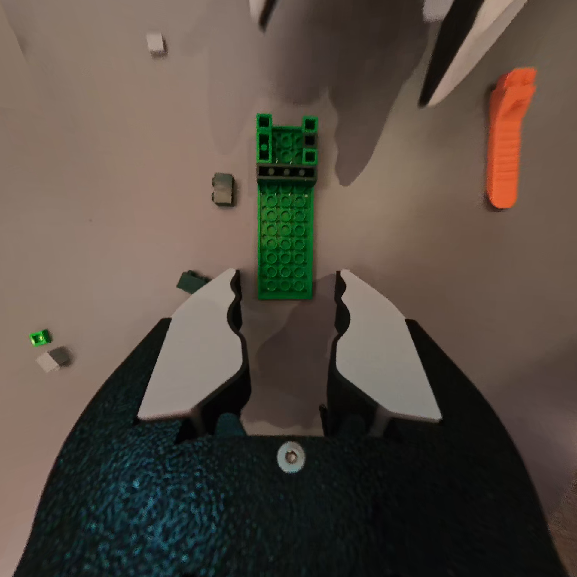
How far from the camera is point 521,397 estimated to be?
0.166 metres

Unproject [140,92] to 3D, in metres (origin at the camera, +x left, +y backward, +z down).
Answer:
(0.082, -0.134, -0.108)

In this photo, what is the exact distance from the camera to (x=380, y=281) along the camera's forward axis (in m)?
0.153

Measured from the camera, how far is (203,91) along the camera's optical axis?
0.136m

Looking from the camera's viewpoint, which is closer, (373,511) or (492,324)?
(373,511)

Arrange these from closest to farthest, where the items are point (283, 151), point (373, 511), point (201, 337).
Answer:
point (373, 511), point (201, 337), point (283, 151)

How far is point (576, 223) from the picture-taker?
155 mm

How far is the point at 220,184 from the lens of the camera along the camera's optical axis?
135 millimetres

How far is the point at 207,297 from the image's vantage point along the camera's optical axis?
0.103 metres

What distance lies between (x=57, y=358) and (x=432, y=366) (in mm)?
190

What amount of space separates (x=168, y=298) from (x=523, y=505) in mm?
159

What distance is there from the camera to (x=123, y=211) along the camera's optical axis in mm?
140

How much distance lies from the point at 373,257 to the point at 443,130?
0.279ft

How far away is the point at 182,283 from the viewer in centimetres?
13.8

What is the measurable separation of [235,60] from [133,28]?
0.183 ft

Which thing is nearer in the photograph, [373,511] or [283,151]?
[373,511]

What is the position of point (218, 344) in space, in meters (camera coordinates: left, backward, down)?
(0.023, -0.080, 0.019)

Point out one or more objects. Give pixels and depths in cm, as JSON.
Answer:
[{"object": "orange brick separator", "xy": [509, 137], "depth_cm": 14.2}, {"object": "dark green brick", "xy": [223, 189], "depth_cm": 13.5}]
